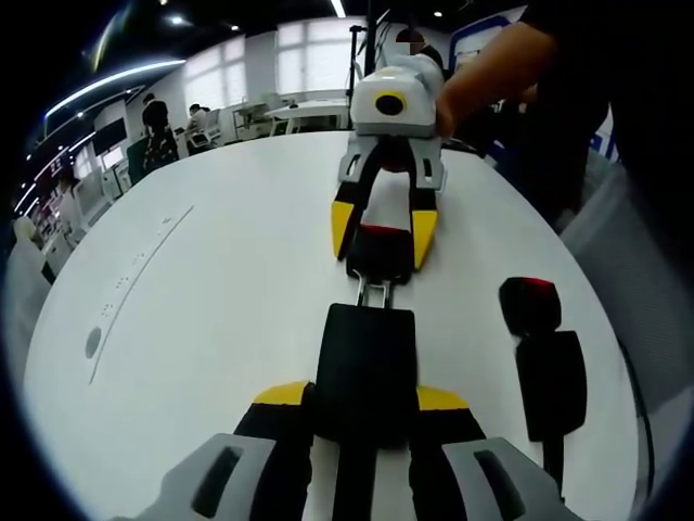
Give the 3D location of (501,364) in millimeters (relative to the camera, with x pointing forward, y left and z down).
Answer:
(133, -101, 60)

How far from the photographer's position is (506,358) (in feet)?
0.44

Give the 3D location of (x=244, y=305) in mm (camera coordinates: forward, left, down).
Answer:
(164, 90, 20)

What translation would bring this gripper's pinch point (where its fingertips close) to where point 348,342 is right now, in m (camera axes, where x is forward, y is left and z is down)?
(-0.006, 0.009, -0.028)

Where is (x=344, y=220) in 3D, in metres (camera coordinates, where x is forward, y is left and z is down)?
(0.187, 0.013, -0.049)

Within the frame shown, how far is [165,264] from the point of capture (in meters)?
0.20

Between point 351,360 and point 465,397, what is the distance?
0.08m

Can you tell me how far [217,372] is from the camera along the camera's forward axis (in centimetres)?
12.6

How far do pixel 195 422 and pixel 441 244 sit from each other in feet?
0.84

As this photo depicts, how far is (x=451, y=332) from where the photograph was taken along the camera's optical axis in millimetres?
152

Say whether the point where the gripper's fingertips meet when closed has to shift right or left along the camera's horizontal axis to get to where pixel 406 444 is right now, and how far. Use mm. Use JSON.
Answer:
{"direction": "right", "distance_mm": 22}

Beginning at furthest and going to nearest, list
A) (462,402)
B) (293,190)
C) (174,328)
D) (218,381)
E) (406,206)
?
1. (293,190)
2. (406,206)
3. (174,328)
4. (218,381)
5. (462,402)

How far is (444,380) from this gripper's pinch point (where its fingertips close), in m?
0.05

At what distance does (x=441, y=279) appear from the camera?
18.6 centimetres

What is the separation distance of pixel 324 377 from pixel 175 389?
122mm

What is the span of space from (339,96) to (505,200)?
11.964 feet

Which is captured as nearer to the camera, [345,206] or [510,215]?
[345,206]

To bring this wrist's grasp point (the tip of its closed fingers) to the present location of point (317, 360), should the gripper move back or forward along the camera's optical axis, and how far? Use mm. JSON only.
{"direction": "forward", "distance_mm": 22}

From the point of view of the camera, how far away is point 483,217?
0.851ft

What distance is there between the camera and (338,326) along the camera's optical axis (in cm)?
11.9

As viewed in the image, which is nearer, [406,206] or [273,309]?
[273,309]

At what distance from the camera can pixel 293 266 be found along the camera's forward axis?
19.3 cm

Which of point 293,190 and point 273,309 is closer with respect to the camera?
point 273,309

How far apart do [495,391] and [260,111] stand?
4319 mm

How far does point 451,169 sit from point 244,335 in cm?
42.4

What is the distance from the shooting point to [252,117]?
2.89m

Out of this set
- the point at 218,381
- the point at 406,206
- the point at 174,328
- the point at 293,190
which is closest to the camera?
the point at 218,381
